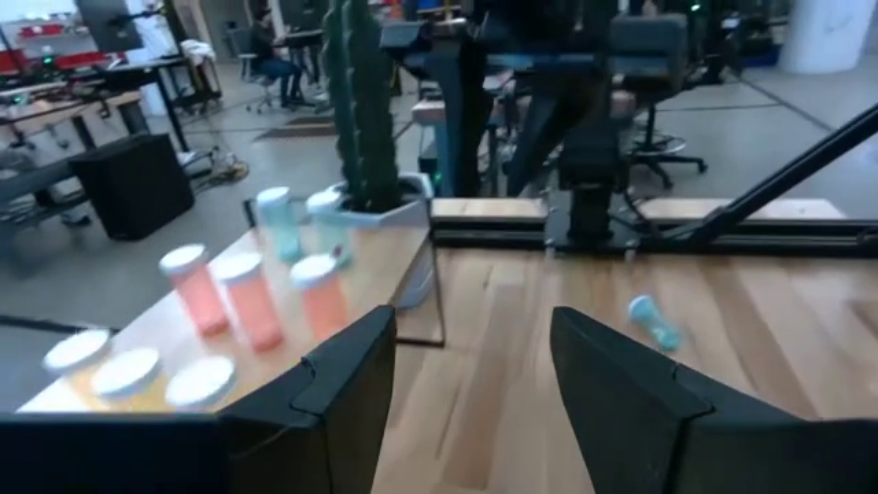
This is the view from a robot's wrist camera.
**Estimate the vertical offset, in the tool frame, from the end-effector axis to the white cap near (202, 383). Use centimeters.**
6.1 centimeters down.

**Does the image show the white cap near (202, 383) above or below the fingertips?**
Below.

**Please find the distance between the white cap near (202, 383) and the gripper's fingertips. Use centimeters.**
Roughly 14.0 centimeters.

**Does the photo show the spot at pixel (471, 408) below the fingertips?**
Yes.

